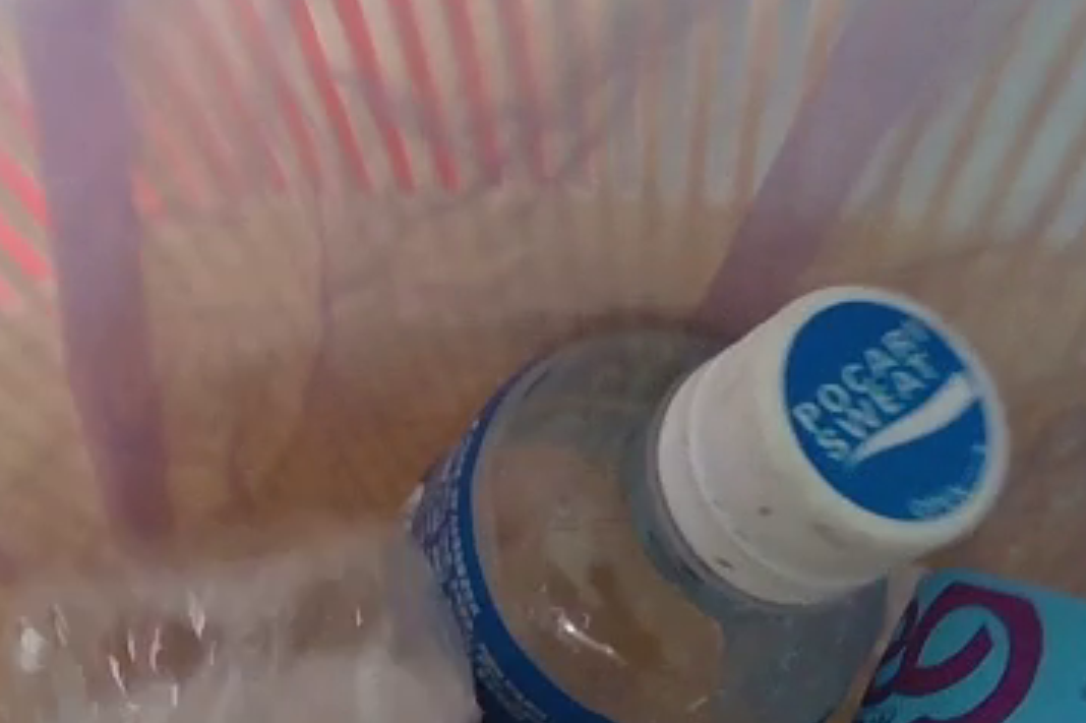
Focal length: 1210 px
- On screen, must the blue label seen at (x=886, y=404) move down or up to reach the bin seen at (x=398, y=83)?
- Up
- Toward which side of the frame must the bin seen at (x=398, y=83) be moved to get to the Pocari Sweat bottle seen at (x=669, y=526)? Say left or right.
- Right
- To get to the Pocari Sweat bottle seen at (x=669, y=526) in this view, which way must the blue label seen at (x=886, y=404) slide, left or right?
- Left
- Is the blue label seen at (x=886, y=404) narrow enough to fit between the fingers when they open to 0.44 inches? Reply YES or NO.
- NO
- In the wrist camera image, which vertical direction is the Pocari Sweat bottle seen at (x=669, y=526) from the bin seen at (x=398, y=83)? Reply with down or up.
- Down
